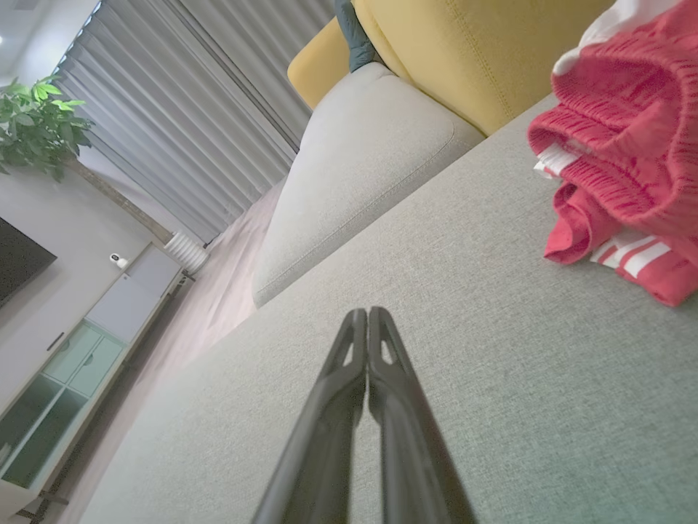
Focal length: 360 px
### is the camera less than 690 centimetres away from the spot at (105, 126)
Yes.

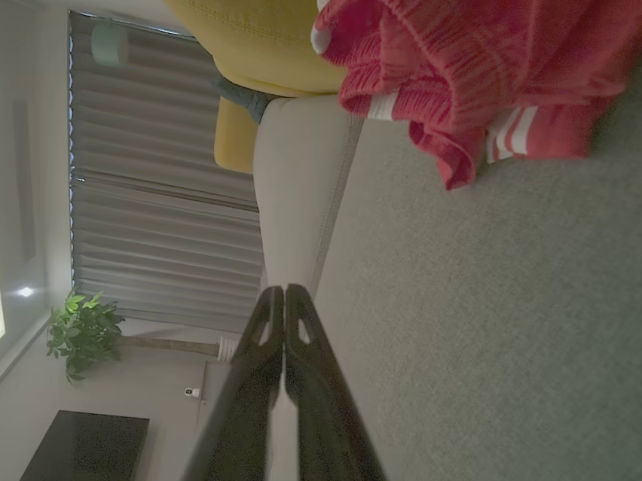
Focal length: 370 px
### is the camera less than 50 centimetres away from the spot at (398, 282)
Yes.

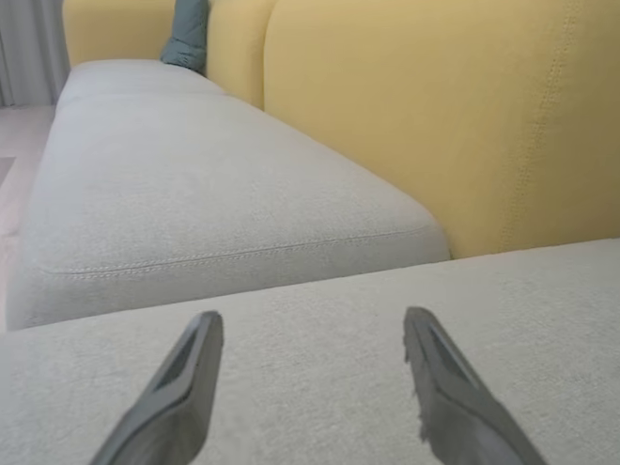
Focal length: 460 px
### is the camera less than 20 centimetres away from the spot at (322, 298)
No.

